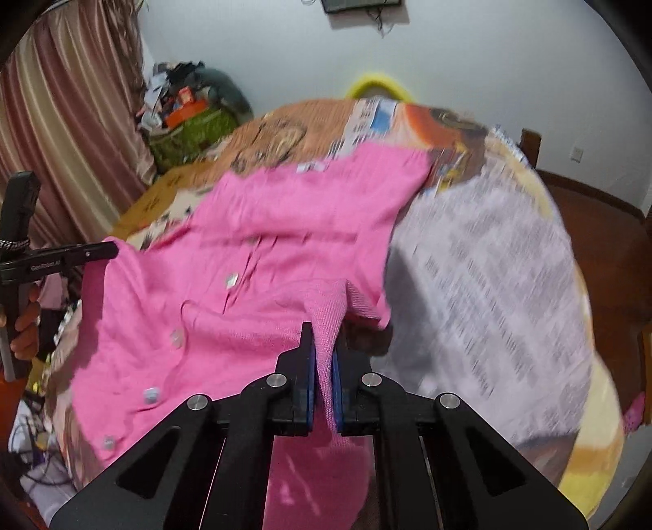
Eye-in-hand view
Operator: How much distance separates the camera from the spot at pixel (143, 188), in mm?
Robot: Around 1362 mm
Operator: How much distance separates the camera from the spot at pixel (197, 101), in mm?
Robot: Around 1172 mm
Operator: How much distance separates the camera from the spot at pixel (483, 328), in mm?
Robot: Around 145 mm
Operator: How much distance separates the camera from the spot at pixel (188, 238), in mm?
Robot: Around 313 mm
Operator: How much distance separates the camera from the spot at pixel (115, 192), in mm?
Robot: Around 1183 mm
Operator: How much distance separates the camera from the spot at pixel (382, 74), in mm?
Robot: Around 994 mm
